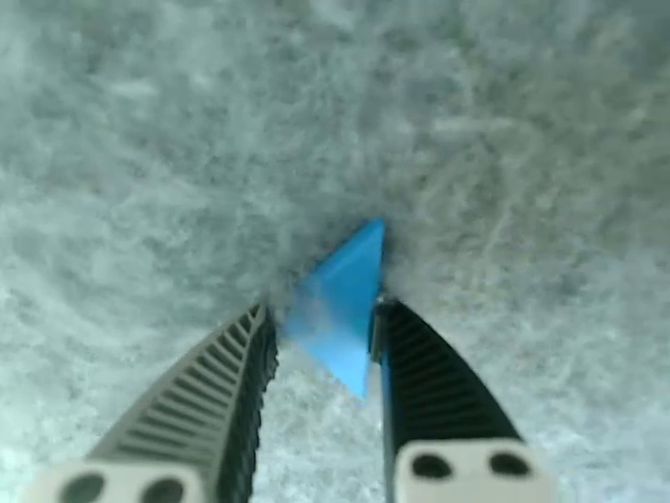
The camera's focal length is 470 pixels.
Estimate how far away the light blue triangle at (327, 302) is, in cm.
11.2
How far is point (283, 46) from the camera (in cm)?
9.1
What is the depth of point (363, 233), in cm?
10.6
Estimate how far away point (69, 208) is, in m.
0.103
